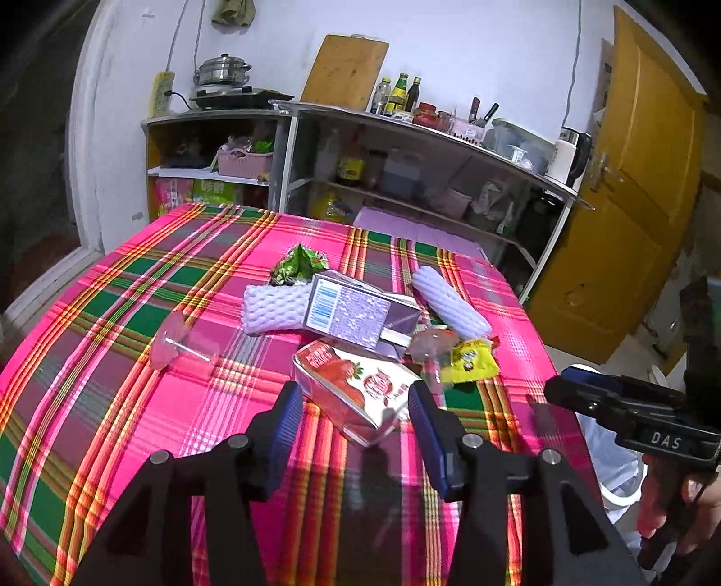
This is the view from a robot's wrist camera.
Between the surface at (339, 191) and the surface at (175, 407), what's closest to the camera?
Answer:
Between the surface at (339, 191) and the surface at (175, 407), the one more in the foreground is the surface at (175, 407).
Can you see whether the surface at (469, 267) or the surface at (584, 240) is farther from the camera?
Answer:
In terms of distance to the camera, between the surface at (469, 267) and the surface at (584, 240) the larger belongs to the surface at (584, 240).
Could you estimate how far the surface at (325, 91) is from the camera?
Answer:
The surface at (325, 91) has a depth from the camera of 94 centimetres.
